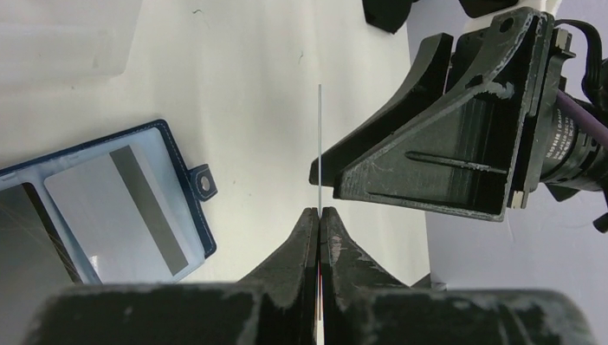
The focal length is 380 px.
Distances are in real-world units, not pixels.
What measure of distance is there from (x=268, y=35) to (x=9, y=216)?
0.857 feet

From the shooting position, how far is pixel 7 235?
180mm

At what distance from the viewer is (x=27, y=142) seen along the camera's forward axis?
0.198 metres

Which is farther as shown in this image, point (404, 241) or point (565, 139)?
point (404, 241)

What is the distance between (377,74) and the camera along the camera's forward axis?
571 mm

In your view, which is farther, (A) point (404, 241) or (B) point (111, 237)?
(A) point (404, 241)

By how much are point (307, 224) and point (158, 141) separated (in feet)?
0.536

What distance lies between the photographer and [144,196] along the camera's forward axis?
9.18 inches

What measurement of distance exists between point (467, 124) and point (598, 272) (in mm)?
610

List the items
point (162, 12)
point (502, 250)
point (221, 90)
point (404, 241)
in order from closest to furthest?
1. point (162, 12)
2. point (221, 90)
3. point (404, 241)
4. point (502, 250)

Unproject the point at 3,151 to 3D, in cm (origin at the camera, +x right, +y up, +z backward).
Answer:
(-14.6, 1.0, -18.9)

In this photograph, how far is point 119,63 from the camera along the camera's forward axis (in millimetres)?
201

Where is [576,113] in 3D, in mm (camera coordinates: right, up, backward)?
(138, 30, -180)

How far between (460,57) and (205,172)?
0.180 meters

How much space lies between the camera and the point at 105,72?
0.200 m

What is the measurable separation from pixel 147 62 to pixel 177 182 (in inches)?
3.28

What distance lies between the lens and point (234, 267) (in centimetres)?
30.0

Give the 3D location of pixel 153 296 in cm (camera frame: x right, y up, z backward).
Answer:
(-1.3, -1.1, -3.4)

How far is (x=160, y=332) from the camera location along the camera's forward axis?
32mm

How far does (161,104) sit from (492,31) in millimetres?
210

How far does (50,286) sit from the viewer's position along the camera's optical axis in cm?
19.1

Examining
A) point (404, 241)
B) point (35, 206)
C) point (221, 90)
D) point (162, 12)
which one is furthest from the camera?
point (404, 241)

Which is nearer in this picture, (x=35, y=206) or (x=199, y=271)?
(x=35, y=206)
